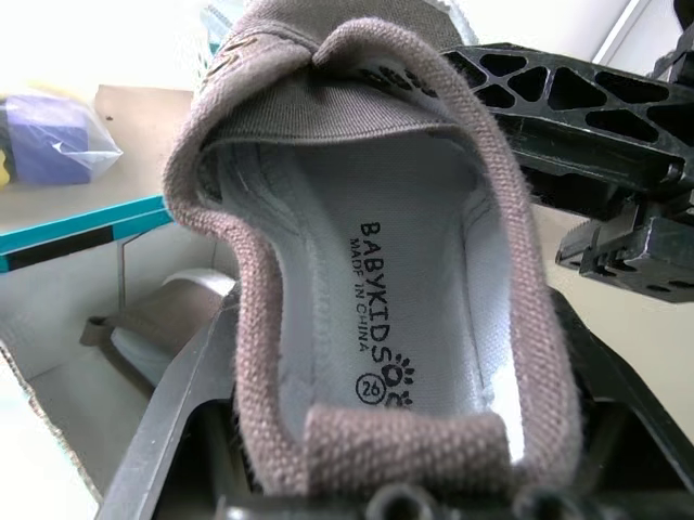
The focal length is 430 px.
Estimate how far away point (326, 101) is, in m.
0.081
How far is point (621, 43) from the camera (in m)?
0.682
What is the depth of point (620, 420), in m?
0.063
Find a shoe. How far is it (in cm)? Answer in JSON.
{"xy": [401, 352], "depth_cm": 10.1}
